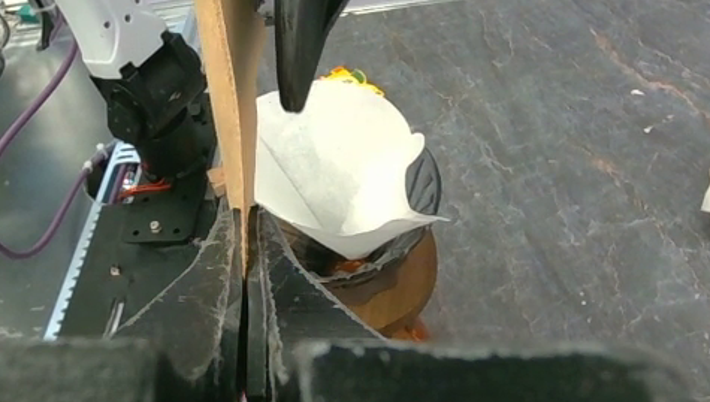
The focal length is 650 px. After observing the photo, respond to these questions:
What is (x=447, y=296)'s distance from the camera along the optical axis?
0.510 meters

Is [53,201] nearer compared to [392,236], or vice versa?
[392,236]

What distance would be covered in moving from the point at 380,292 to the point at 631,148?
34.6cm

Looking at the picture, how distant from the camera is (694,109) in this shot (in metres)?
0.597

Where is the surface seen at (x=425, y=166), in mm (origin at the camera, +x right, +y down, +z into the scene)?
(29, -15, 289)

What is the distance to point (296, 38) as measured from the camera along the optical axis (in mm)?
161

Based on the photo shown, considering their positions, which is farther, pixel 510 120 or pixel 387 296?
pixel 510 120

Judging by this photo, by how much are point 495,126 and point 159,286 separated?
335 millimetres

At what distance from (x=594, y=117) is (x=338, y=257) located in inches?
15.30

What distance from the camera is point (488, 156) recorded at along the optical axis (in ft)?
1.950

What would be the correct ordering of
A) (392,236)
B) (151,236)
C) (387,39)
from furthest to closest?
1. (387,39)
2. (151,236)
3. (392,236)

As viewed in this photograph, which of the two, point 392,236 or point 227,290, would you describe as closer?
point 227,290

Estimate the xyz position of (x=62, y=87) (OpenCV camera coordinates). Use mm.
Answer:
(-364, -140, 752)

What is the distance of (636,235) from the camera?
0.525 meters

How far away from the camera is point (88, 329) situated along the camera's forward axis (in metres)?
0.521

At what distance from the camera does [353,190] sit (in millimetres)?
352

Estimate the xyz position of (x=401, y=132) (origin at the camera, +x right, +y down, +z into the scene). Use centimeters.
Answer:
(2.0, -3.1, 29.8)

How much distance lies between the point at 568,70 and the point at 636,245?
20.5 cm

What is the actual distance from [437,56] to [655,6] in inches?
8.68

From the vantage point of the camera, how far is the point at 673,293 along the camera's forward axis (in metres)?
0.492

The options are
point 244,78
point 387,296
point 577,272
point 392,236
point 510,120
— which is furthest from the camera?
point 510,120

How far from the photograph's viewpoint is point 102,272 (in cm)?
55.8

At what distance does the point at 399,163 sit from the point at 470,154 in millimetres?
323
